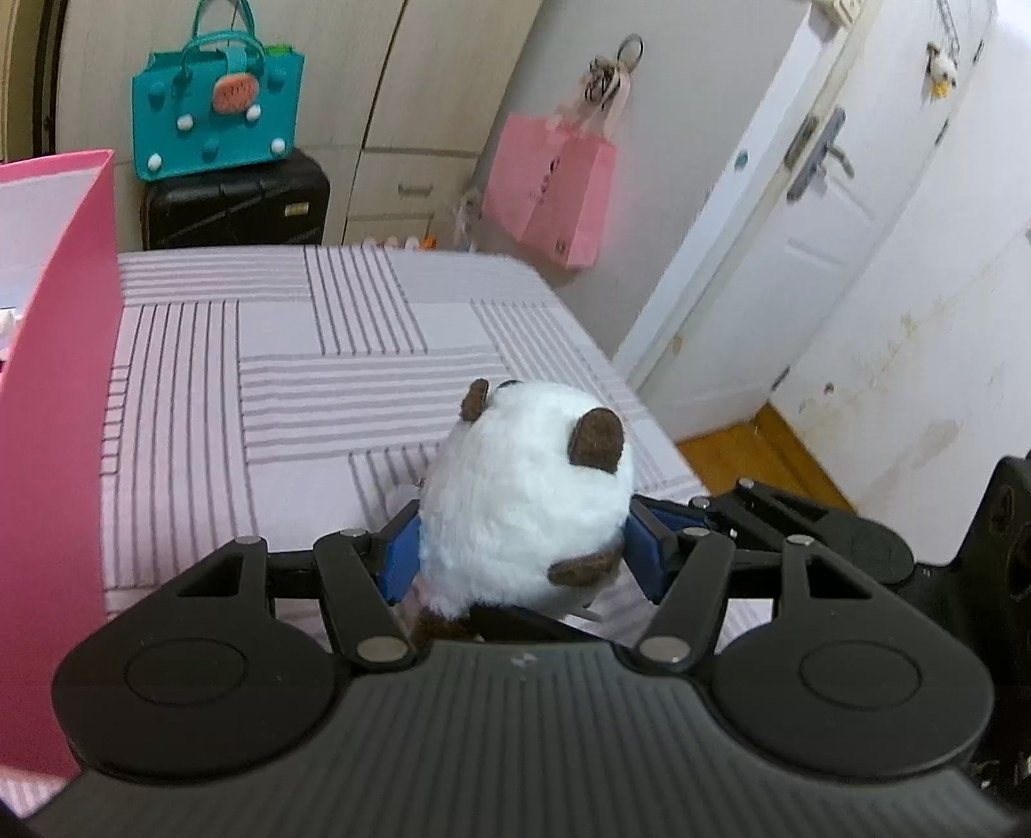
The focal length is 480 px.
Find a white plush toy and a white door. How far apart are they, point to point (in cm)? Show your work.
White plush toy: pixel (526, 500), depth ~ 11.7 cm
White door: pixel (793, 213), depth ~ 79.8 cm
Offset in the image plane ~ 67.4 cm
Depth offset = 79.8 - 11.7 = 68.1 cm
Total distance = sqrt(offset in the image plane**2 + depth offset**2) = sqrt(67.4**2 + 68.1**2) = 95.8 cm
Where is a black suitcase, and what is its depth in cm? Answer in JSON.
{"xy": [236, 204], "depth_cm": 64.3}
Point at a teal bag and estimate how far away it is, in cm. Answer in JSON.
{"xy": [216, 113], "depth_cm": 54.2}
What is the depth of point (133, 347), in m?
0.217
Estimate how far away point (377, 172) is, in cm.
101.2
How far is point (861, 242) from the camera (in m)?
1.068
